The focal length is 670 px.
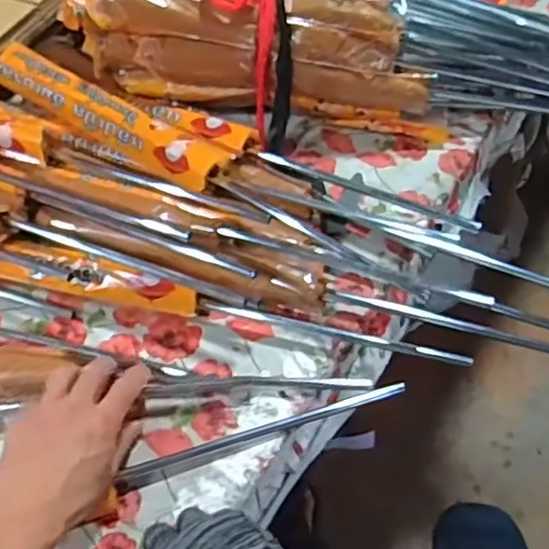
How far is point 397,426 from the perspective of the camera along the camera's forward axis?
4.431ft

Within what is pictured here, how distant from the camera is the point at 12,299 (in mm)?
677

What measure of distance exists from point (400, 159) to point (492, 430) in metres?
0.815

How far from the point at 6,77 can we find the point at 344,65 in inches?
14.82

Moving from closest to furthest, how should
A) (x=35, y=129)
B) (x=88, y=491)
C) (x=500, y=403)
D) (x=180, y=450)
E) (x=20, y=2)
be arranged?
(x=88, y=491)
(x=180, y=450)
(x=35, y=129)
(x=20, y=2)
(x=500, y=403)

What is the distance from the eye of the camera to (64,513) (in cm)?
47.7

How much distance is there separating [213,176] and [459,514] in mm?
519

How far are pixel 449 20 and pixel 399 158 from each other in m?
0.175

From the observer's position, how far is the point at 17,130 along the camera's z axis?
69.4 cm

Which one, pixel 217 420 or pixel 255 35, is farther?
pixel 255 35

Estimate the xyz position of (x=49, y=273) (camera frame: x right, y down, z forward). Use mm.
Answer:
(-202, -1, 626)

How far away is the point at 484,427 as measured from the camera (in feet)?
4.522

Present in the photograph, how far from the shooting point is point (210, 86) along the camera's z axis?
0.757m

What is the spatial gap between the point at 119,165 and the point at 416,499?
0.942 metres

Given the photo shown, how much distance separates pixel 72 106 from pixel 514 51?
507mm

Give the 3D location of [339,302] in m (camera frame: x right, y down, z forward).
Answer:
(0.065, 0.028, 0.655)

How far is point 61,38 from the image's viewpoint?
2.910 ft

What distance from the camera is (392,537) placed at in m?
1.295

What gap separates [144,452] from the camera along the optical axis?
0.574 metres

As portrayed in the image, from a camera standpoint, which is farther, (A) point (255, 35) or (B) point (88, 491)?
(A) point (255, 35)

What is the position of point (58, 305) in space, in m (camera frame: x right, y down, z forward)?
(-0.209, 0.030, 0.669)

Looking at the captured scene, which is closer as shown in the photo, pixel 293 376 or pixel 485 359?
pixel 293 376

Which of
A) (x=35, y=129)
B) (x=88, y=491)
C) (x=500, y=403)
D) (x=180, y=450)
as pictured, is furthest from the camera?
(x=500, y=403)
